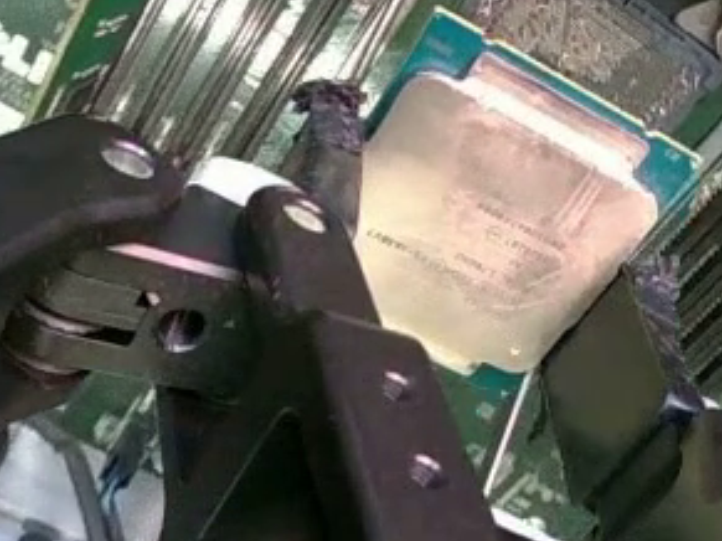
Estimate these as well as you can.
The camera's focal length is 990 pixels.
Of the point at <690, 227> and the point at <348, 229>, the one farther from the camera is the point at <690, 227>.
For the point at <690, 269> versus the point at <614, 209>, the deeper object is the point at <690, 269>.
The point at <690, 269> lies at a distance from the point at <281, 470> of about 15.7 cm.
The camera's distance to the point at <306, 219> comes out to 11.1 cm.
The z-distance from the camera to the point at <636, 497> is 12.3 cm.
